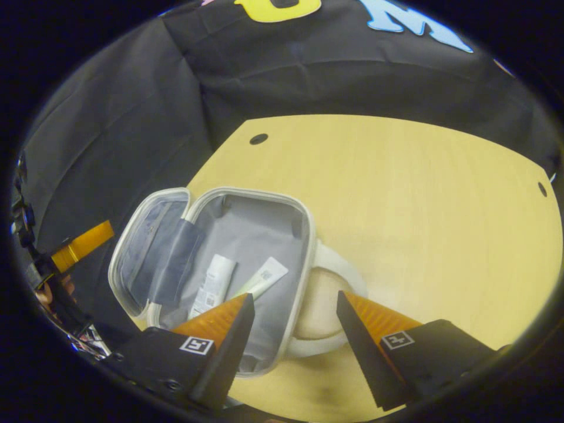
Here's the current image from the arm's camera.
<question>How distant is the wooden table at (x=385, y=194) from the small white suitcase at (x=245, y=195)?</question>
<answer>223 mm.</answer>
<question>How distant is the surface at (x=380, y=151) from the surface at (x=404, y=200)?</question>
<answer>143 mm.</answer>
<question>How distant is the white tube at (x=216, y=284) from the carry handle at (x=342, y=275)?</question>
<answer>167 mm.</answer>
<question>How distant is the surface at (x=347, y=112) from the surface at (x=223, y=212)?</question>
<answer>621 mm.</answer>
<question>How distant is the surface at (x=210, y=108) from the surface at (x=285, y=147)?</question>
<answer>722 mm.</answer>
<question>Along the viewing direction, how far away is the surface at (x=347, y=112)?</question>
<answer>597 mm.</answer>
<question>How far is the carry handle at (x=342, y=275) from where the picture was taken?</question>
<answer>189 mm.</answer>
